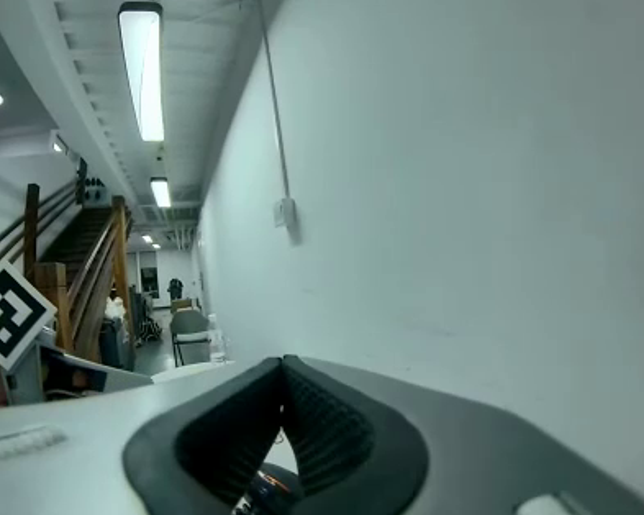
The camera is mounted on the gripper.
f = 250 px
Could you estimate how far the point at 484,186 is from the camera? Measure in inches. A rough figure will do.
The estimated depth of the point at 484,186 from the camera is 12 in.
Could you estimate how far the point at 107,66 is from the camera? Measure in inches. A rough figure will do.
The estimated depth of the point at 107,66 from the camera is 39 in.
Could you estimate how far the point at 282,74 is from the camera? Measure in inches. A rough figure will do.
The estimated depth of the point at 282,74 from the camera is 30 in.
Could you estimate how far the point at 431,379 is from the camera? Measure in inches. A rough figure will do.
The estimated depth of the point at 431,379 from the camera is 16 in.
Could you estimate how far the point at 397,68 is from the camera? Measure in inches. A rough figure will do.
The estimated depth of the point at 397,68 from the camera is 15 in.
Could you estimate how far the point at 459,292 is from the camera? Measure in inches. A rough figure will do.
The estimated depth of the point at 459,292 from the camera is 14 in.
